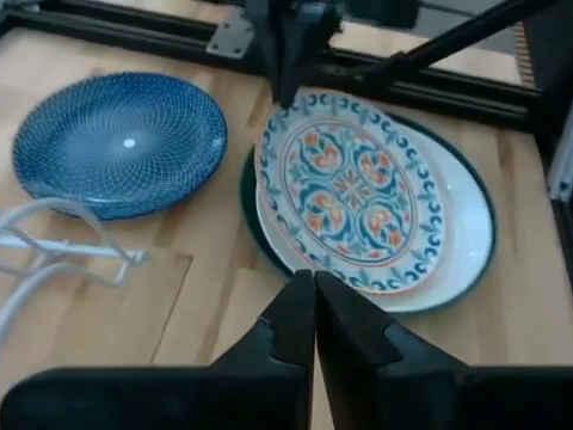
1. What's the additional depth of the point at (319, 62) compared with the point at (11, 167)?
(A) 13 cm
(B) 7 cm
A
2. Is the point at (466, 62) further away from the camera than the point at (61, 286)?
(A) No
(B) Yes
B
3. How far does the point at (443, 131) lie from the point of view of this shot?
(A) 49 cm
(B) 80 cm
A
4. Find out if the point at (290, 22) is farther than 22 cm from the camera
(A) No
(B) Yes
B
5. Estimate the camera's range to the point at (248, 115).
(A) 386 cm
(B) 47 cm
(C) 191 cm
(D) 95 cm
B
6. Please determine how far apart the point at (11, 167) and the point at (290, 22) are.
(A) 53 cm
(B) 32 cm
B
